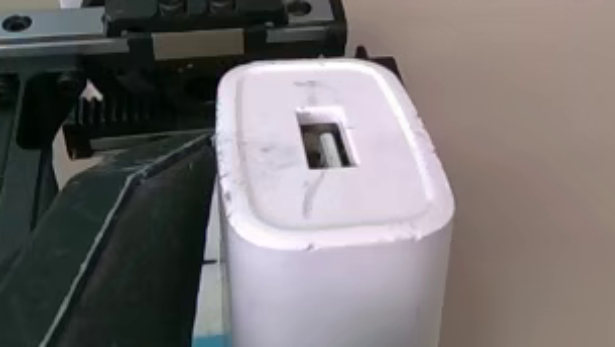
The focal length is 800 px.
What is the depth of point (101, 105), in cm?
17.6
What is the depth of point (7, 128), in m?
0.160
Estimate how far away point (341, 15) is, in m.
0.174
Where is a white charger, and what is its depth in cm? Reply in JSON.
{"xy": [331, 176], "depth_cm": 8.4}
